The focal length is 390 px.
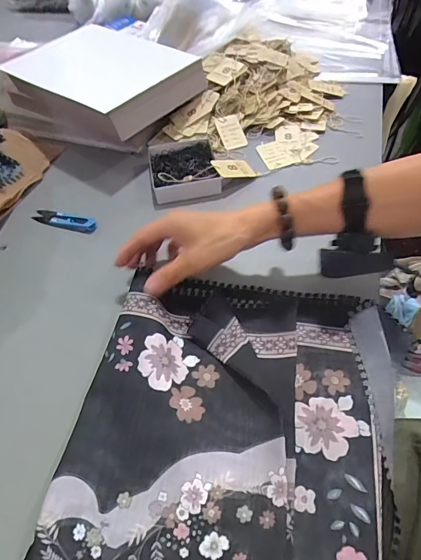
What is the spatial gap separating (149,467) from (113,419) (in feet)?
0.18

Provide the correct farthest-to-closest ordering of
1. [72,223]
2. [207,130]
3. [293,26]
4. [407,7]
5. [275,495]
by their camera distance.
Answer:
1. [407,7]
2. [293,26]
3. [207,130]
4. [72,223]
5. [275,495]

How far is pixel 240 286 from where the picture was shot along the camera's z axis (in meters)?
0.47

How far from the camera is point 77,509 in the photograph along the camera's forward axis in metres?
0.32

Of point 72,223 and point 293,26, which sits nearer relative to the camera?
point 72,223

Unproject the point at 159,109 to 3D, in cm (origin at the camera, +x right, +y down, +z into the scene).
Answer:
(-8.0, -26.6, 61.3)

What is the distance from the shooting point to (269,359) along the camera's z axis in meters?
0.40

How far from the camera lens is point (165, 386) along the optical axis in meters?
0.37

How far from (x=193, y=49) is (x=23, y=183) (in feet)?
1.41

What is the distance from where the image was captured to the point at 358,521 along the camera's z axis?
312 mm

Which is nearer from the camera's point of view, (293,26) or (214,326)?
(214,326)

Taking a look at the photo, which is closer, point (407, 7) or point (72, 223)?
point (72, 223)

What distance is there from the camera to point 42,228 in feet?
1.80

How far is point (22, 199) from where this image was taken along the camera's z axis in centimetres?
59.2

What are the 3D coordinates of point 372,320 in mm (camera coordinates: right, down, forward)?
(167, 42, 405)

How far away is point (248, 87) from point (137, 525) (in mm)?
642

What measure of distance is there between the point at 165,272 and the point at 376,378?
0.772 feet

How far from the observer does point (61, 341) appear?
0.45 meters

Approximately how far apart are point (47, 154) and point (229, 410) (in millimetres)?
521

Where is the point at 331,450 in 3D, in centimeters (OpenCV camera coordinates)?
(10.6, 15.1, 34.6)

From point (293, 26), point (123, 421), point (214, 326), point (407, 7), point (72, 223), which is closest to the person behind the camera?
point (123, 421)

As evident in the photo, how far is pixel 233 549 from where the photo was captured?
304 millimetres

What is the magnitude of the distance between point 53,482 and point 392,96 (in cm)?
83.9
